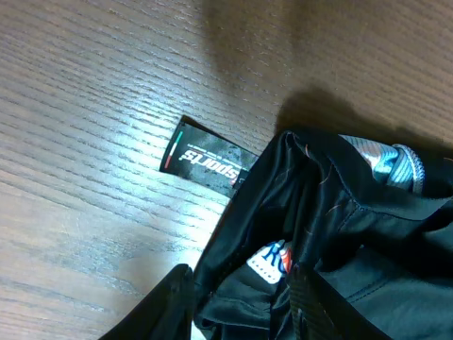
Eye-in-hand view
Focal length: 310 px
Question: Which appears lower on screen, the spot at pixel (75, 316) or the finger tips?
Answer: The spot at pixel (75, 316)

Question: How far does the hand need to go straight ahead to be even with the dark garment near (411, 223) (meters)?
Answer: 0.063 meters

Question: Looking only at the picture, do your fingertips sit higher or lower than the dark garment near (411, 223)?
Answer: Lower

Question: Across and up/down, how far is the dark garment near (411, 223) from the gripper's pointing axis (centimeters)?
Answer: Right 9.0 centimeters, down 2.5 centimeters

